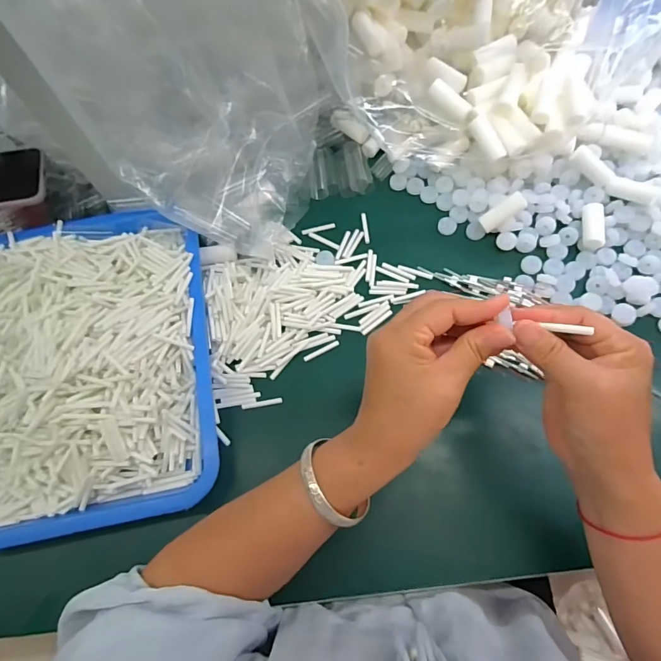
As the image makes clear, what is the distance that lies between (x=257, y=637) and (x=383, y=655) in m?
0.086

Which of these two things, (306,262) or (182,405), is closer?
(182,405)

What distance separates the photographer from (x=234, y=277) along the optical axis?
1.489ft

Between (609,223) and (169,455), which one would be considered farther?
(609,223)

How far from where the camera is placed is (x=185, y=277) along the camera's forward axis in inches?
17.08

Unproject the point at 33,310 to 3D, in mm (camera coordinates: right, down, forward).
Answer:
(-300, -21, 418)

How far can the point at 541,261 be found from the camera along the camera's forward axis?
18.00 inches

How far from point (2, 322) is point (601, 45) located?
68.9 centimetres

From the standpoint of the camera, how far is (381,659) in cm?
25.2

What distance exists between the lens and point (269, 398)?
422 millimetres

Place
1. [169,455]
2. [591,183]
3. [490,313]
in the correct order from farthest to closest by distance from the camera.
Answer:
[591,183] → [169,455] → [490,313]

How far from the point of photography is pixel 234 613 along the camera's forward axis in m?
0.277

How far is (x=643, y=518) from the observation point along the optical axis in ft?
0.832

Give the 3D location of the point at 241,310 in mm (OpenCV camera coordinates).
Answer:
(-95, -21, 440)

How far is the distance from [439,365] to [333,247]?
0.266m

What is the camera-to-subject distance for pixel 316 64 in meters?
0.453

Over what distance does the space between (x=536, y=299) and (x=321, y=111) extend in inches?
12.94

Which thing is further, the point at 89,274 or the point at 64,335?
the point at 89,274

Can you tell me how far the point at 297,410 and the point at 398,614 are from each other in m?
0.193

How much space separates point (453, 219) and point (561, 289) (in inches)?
5.55

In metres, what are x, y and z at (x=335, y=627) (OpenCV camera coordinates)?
(0.003, 0.208, 0.290)

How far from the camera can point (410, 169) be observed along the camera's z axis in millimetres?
514

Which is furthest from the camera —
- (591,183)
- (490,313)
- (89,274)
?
(591,183)
